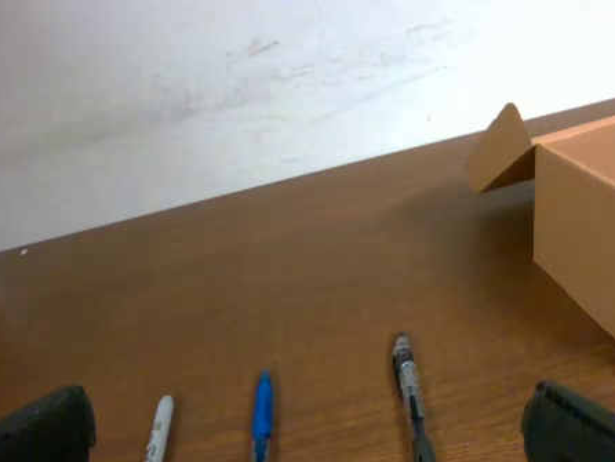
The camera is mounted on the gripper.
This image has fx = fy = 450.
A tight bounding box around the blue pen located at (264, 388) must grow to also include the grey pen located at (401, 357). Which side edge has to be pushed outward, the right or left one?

right

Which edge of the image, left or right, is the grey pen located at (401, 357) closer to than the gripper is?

right

